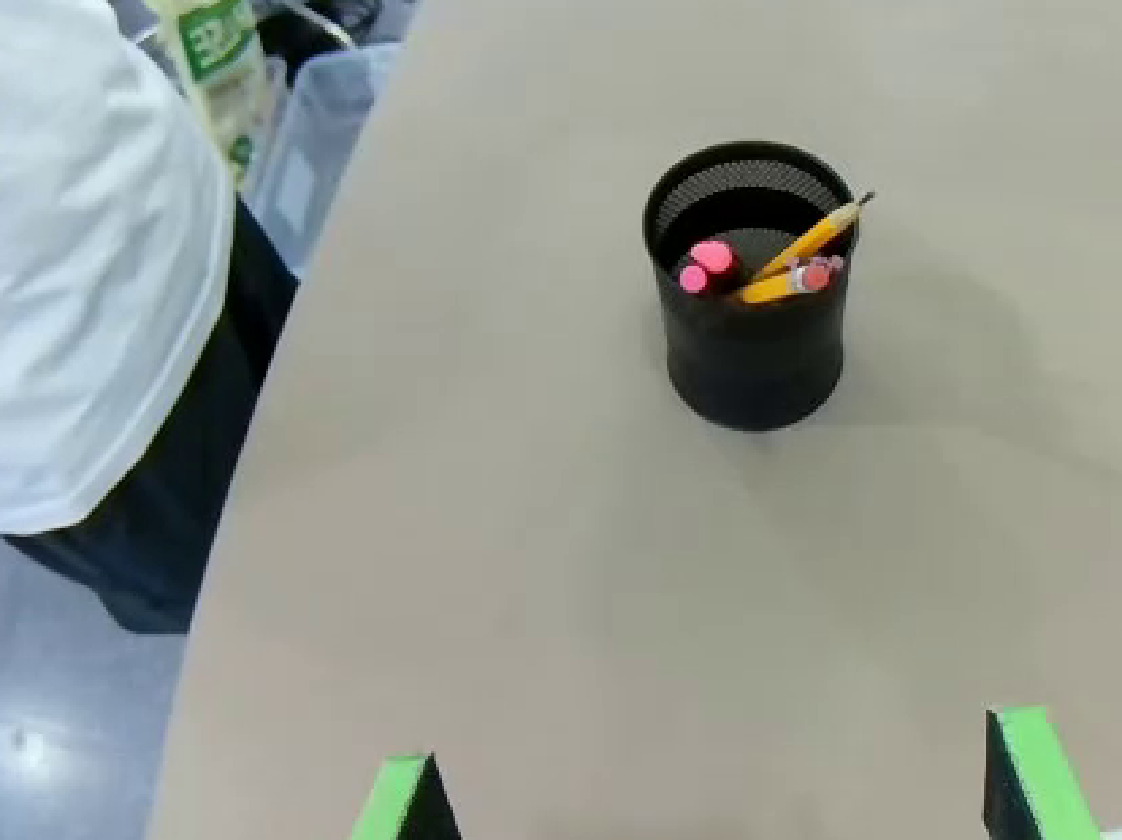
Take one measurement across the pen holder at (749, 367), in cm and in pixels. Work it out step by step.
Actual size ~ 12.5 cm
Opposite edges: (735, 142), (786, 425)
Size in the image = sqrt((786 - 735)**2 + (425 - 142)**2) = 288 px
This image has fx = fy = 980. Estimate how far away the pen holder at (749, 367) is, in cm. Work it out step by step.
Distance from the camera = focal length * actual size / size in the image = 980 * 12.5 / 288 = 42.5 cm
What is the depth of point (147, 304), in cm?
52.8
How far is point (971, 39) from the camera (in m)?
0.536
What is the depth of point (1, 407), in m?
0.456
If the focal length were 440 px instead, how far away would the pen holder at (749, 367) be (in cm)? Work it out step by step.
Distance from the camera = focal length * actual size / size in the image = 440 * 12.5 / 288 = 19.1 cm
